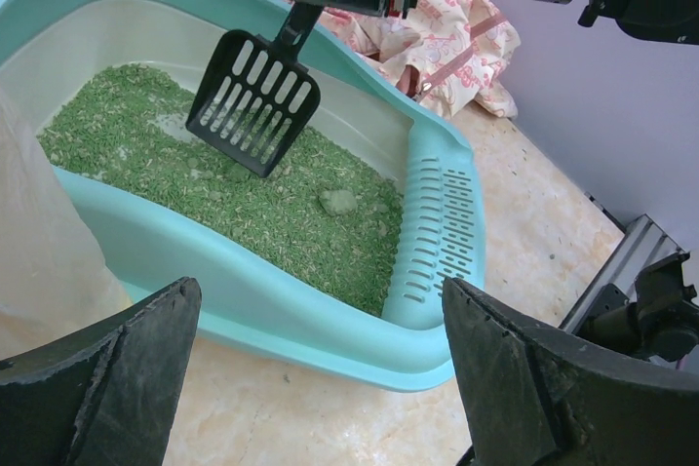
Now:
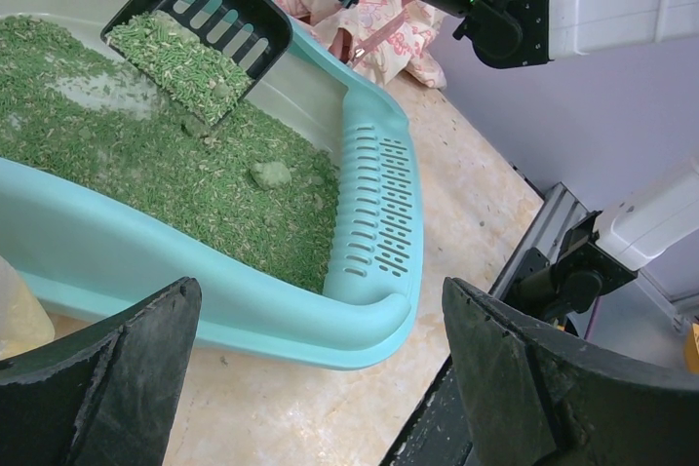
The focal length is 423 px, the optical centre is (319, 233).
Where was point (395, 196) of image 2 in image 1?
[456, 226]
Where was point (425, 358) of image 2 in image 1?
hidden
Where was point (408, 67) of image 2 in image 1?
[477, 98]
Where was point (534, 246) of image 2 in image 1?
[612, 282]
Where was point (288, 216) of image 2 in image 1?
[352, 242]
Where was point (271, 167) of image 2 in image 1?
[338, 194]
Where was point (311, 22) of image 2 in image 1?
[380, 59]
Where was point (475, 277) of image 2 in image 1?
[542, 312]
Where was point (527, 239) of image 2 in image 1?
[604, 274]
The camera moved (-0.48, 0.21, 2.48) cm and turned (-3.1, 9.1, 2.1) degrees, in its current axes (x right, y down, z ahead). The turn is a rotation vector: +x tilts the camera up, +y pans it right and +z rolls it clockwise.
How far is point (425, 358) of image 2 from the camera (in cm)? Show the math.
Same point in image 1: hidden, so can't triangulate
Estimated depth ≈ 46.0 cm
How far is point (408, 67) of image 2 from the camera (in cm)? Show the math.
Same point in image 1: (477, 98)
Lens distortion: small
With the camera's turn undone = (477, 98) rotated by (3.1, -9.1, -2.1) degrees = (401, 75)
Disparity in y = 75 - 67 = 8 px, too small to triangulate
Estimated depth ≈ 68.8 cm
